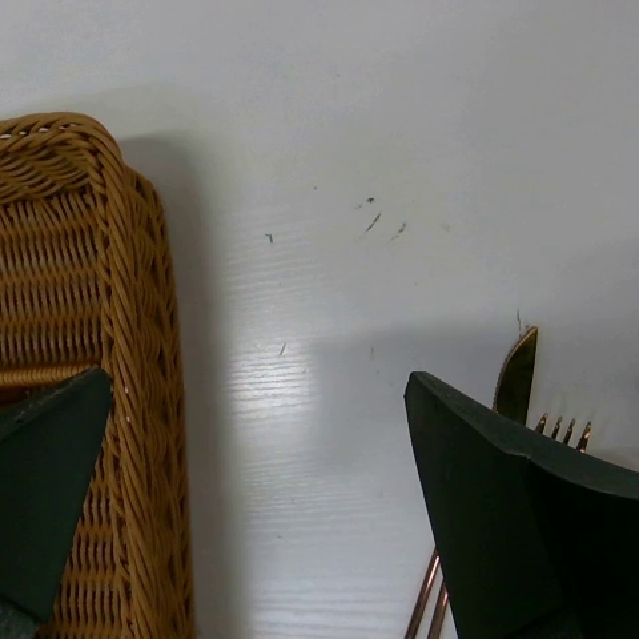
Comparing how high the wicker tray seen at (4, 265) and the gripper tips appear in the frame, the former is higher.
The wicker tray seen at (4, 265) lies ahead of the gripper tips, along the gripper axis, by 144 mm.
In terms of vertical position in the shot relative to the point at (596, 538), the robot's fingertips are further up.
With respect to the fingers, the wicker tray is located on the left.
